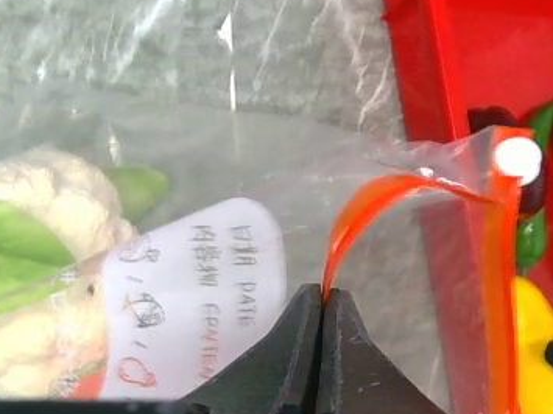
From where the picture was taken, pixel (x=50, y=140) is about 13.8 inches away.
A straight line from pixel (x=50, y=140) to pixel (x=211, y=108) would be 3.7 inches long.
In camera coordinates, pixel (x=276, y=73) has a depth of 16.0 inches.
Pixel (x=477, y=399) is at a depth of 14.6 inches.
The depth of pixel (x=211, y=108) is 15.2 inches.
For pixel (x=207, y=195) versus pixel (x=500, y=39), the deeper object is pixel (x=500, y=39).
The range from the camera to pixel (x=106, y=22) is 14.7 inches.
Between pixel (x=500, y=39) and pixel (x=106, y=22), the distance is 11.7 inches.
